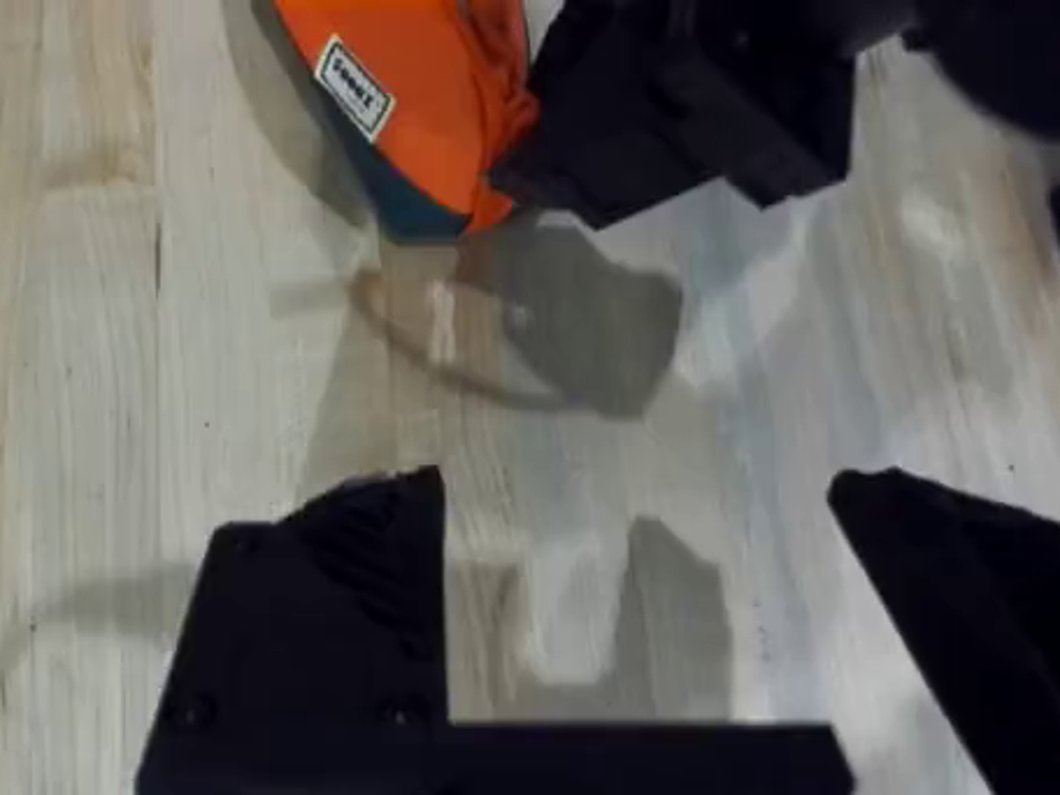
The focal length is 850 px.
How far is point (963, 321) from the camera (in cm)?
38.0
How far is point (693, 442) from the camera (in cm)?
35.2
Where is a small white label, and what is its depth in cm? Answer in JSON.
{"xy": [349, 82], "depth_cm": 32.6}
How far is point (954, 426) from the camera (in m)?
0.367
